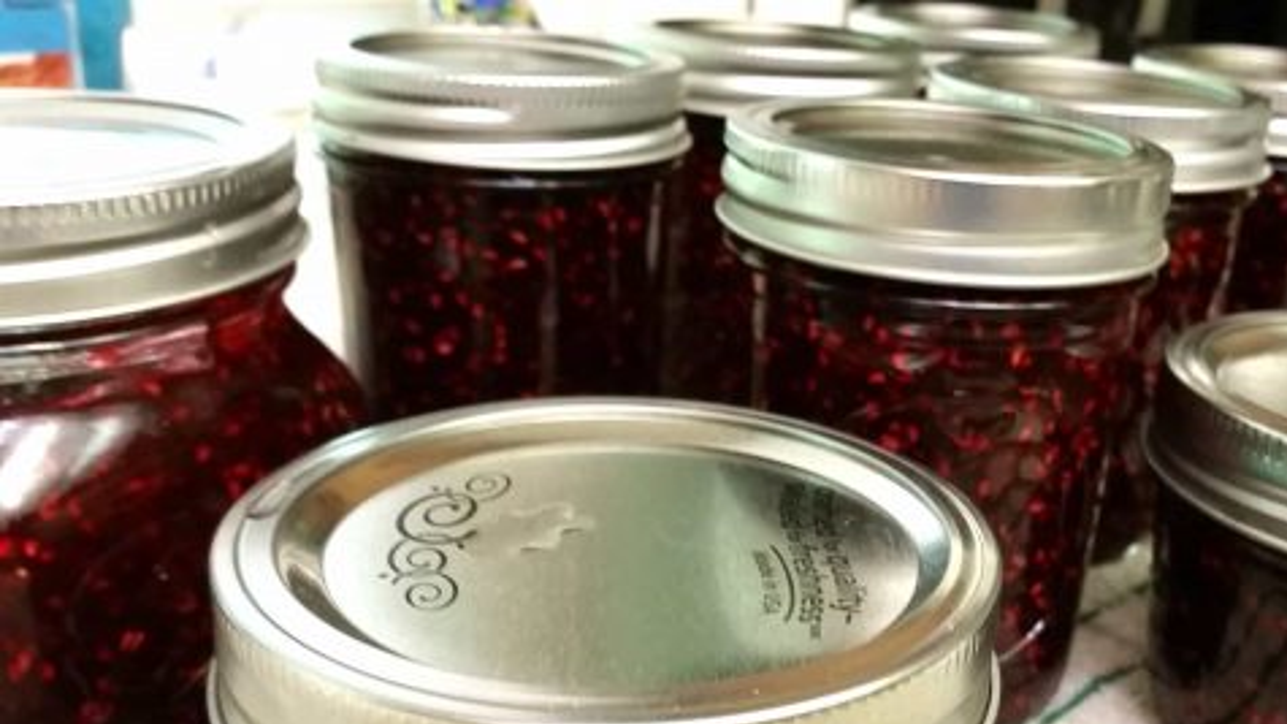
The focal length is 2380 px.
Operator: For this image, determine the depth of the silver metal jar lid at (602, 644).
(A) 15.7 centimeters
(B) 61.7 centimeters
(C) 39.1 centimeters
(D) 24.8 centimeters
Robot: D
